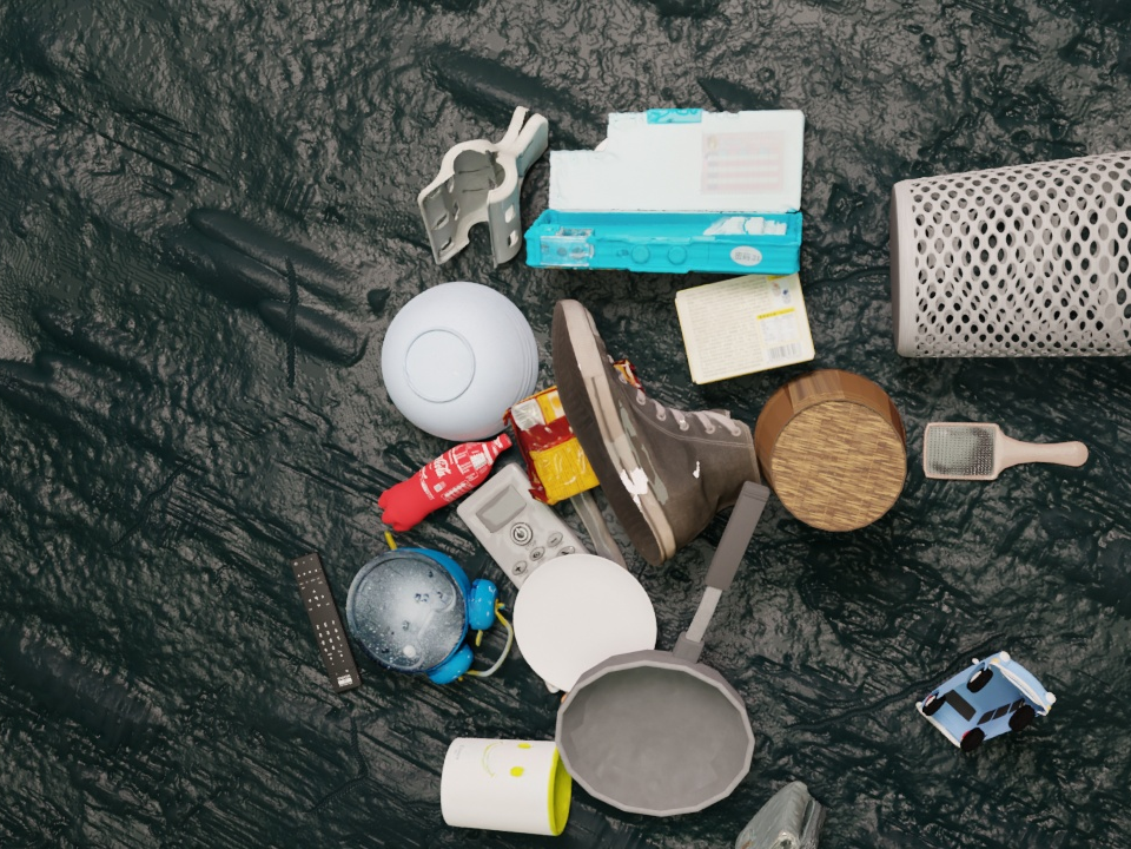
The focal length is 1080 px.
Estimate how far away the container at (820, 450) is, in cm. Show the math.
Edge pixels: (829, 368), (829, 531)
Real span ≈ 13.3 cm
Span in pixels = 531 - 368 = 163 px
Distance from the camera = focal length × real span / span in pixels = 1080 × 13.3 / 163 = 88.1 cm
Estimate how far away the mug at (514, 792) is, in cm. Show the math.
Edge pixels: (440, 786), (572, 786)
Real span ≈ 12.3 cm
Span in pixels = 572 - 440 = 132 px
Distance from the camera = focal length × real span / span in pixels = 1080 × 12.3 / 132 = 100.6 cm
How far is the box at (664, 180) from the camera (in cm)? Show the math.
Edge pixels: (523, 235), (800, 240)
Real span ≈ 23.9 cm
Span in pixels = √((800 - 523)² + (240 - 235)²) = 277 px
Distance from the camera = focal length × real span / span in pixels = 1080 × 23.9 / 277 = 93.2 cm
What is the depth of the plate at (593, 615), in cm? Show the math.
Edge pixels: (517, 647), (641, 584)
Real span ≈ 12.8 cm
Span in pixels = √((641 - 517)² + (647 - 584)²) = 139 px
Distance from the camera = focal length × real span / span in pixels = 1080 × 12.8 / 139 = 99.5 cm
